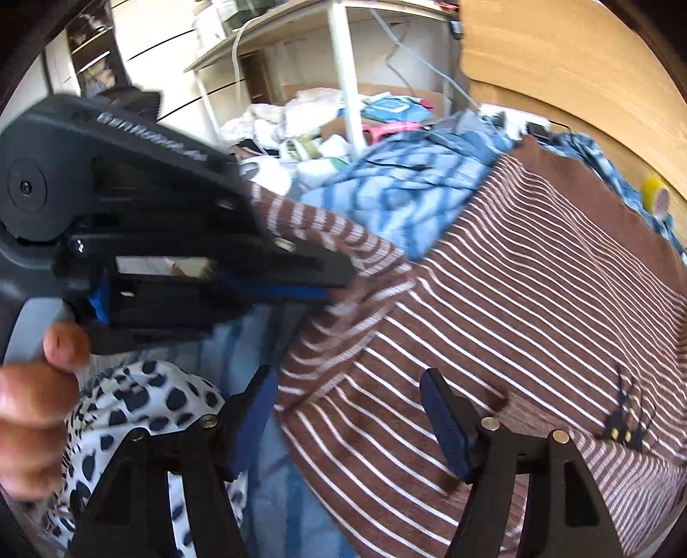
Camera distance of the striped sweater at <515, 279>?
21 cm.
Camera distance of pixel <398, 300>?
20 cm.
Camera distance of pixel <463, 411>?
8 cm.
Camera distance of pixel <186, 298>?
10 cm.
Camera distance of pixel <393, 485>?
13 cm.
Camera distance of pixel <231, 335>?
21 cm.
Distance between the striped sweater at <515, 279> and pixel <393, 485> please
20 cm.
Depth reading at pixel <316, 107>?
67 cm.
